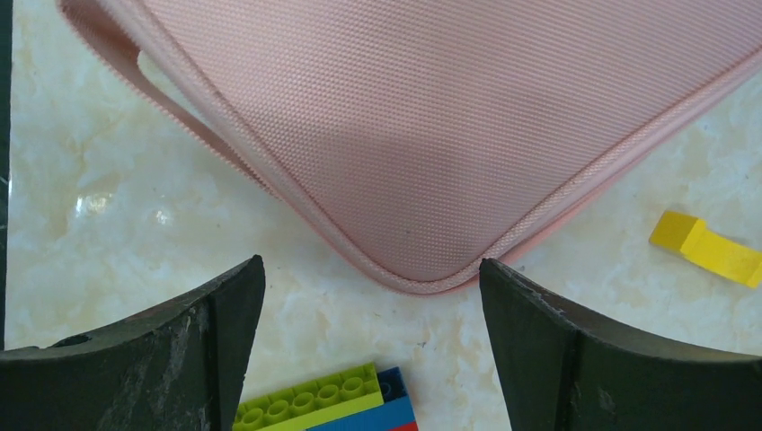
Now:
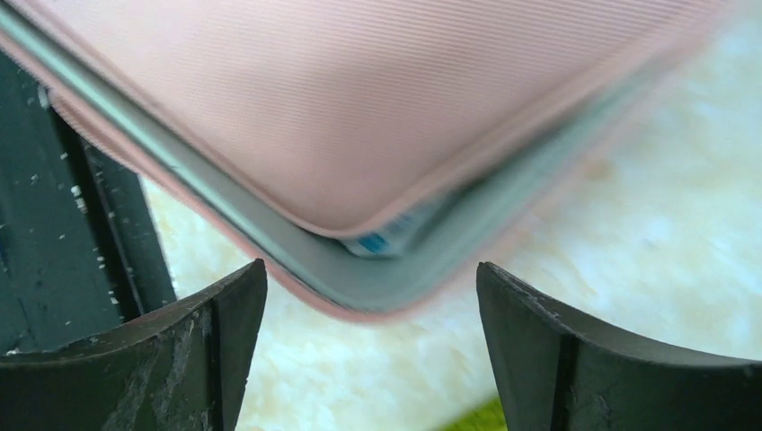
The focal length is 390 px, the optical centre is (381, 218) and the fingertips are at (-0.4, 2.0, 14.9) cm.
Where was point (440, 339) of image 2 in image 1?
[312, 300]
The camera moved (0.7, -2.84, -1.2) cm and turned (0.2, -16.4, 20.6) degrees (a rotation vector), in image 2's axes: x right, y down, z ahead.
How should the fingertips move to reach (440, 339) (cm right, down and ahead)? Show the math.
Match in image 1: (312, 300)
Lens distortion: small
With the camera's turn undone = (312, 300) rotated by (-0.2, 16.4, -20.6) degrees = (456, 301)
Shift in y = 301 - 339 = -38 px
Pixels from centre = 301 - 218 = 83 px
Depth = (focal length · move down - pixels from centre · move ahead) / shift = (390 · (-2.84) - 83 · (-1.2)) / (-38) = (-1107.6 - (-99.6)) / (-38) = -1008 / (-38) = 26.5 cm
Right of the camera = (x - centre x) · depth / focal length = (440 - 381) · 26.5 / 390 = 4.0 cm
Down from the camera = (y - centre y) · depth / focal length = (339 - 218) · 26.5 / 390 = 8.2 cm
Offset = (right, down, depth) - fingertips = (4.0, 8.2, 26.5) - (-0.4, 2.0, 14.9) = (4.4, 6.2, 11.6) cm
Between the fingers? no
